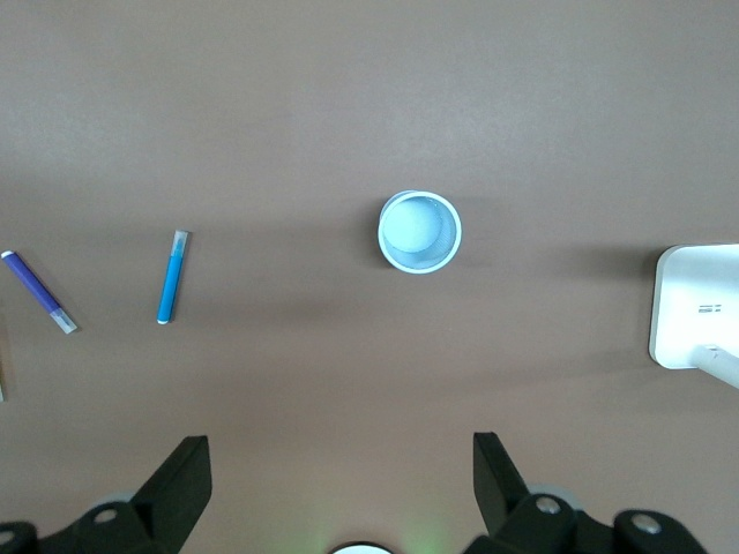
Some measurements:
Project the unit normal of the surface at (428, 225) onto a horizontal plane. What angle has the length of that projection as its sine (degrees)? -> 6 degrees.
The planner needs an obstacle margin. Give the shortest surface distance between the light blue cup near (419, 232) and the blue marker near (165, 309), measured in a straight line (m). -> 0.247 m.
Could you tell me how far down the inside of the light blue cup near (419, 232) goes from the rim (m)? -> 0.085 m.
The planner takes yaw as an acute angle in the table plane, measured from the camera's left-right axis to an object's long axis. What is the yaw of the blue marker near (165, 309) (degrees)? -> 74 degrees.
